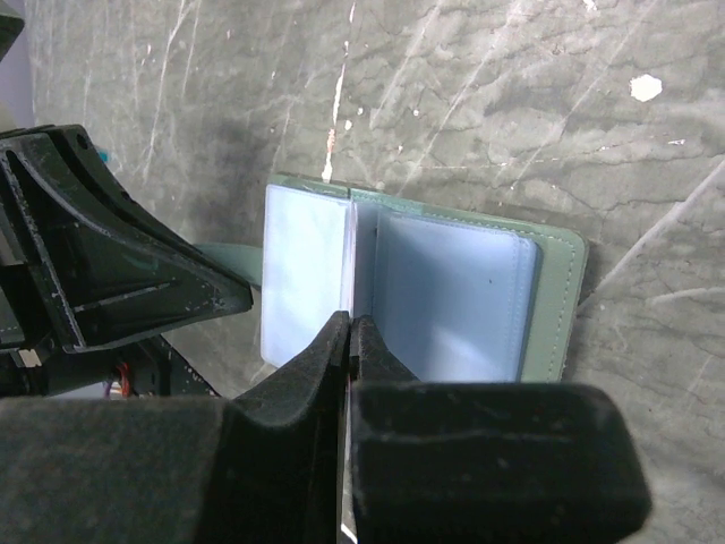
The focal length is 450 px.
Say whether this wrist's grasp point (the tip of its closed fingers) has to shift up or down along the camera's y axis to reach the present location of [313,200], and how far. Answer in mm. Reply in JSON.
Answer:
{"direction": "up", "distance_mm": 47}

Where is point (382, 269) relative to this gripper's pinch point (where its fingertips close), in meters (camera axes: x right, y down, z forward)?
(0.008, -0.017, 0.028)

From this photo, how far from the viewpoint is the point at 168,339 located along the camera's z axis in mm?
352

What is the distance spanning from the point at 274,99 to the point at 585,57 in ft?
0.483

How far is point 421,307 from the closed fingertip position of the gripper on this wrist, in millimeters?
27

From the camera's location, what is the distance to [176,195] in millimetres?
307

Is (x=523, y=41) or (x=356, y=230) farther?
(x=356, y=230)

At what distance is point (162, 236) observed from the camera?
0.728 ft

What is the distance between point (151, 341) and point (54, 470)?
1.225 ft

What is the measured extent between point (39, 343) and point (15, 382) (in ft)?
0.617

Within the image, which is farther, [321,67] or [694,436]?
[321,67]

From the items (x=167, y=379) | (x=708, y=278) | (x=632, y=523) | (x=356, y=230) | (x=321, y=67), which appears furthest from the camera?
(x=167, y=379)

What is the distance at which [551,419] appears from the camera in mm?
33

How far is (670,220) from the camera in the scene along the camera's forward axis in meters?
0.119

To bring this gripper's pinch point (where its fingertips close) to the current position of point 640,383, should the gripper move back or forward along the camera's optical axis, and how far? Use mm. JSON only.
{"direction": "back", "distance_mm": 20}

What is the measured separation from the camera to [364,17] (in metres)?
0.178

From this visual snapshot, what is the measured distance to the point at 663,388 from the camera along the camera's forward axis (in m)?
0.126

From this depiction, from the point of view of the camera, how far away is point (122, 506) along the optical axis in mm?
30

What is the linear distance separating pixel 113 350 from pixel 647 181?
1.362ft

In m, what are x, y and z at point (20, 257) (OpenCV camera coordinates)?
(-0.148, -0.005, 0.186)

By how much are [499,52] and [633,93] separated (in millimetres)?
44

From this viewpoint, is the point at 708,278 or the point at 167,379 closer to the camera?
the point at 708,278

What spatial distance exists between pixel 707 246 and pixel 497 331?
61 millimetres

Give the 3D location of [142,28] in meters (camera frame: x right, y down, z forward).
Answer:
(-0.159, -0.166, 0.306)

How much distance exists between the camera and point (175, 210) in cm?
31.0

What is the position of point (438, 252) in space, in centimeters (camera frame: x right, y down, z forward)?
(2.4, -0.6, 15.5)

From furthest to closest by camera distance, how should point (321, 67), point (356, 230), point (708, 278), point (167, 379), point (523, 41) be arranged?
point (167, 379), point (321, 67), point (356, 230), point (523, 41), point (708, 278)
